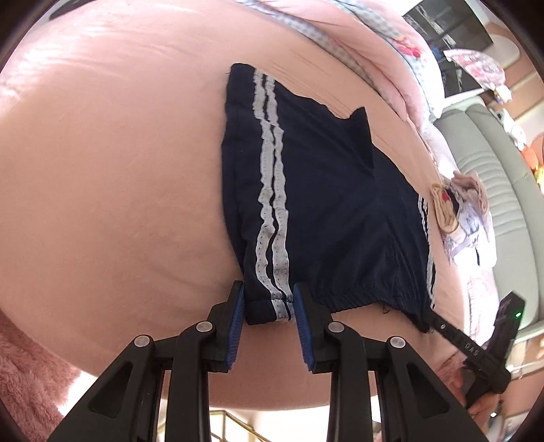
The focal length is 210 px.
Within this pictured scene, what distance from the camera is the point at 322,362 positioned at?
0.205 feet

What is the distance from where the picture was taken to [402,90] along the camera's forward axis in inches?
21.60
